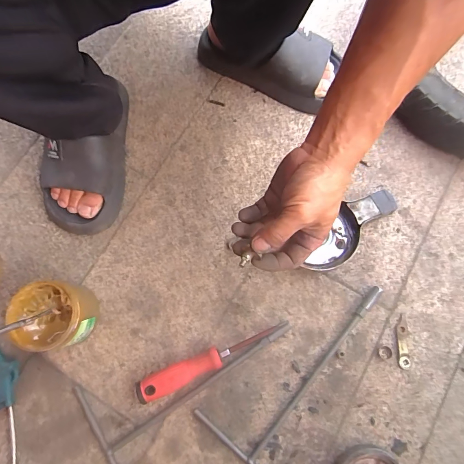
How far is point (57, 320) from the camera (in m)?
0.39
